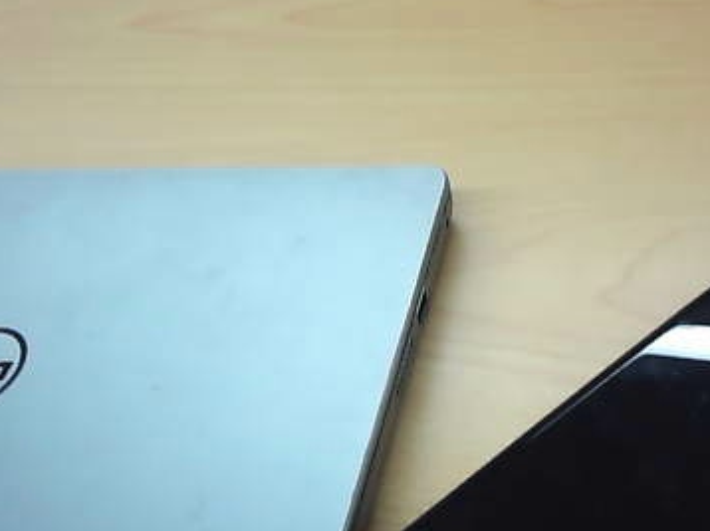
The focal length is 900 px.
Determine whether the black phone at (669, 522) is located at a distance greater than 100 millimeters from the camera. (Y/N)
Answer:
Y
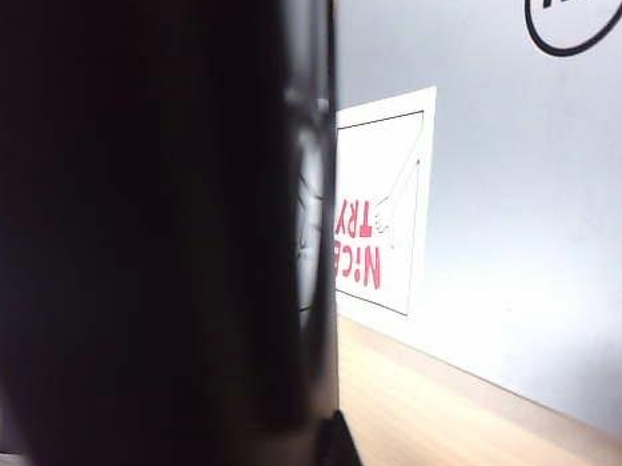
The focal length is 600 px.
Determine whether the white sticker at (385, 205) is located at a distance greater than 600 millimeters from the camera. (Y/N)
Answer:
N
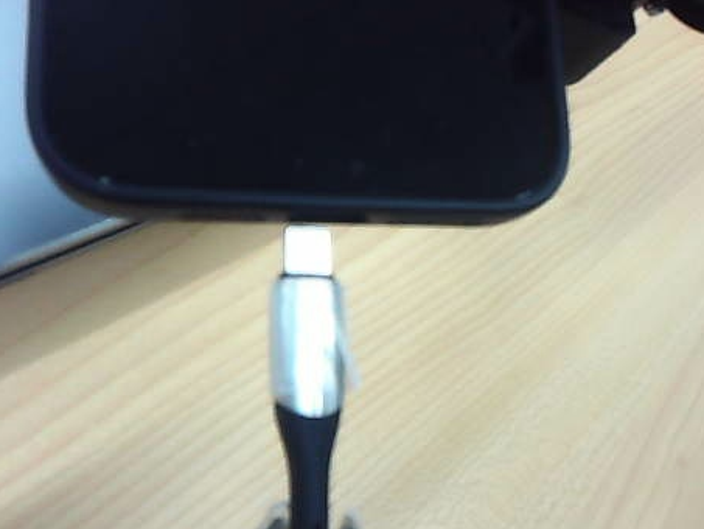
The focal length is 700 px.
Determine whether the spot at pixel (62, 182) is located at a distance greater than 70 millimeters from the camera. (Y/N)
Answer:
Y
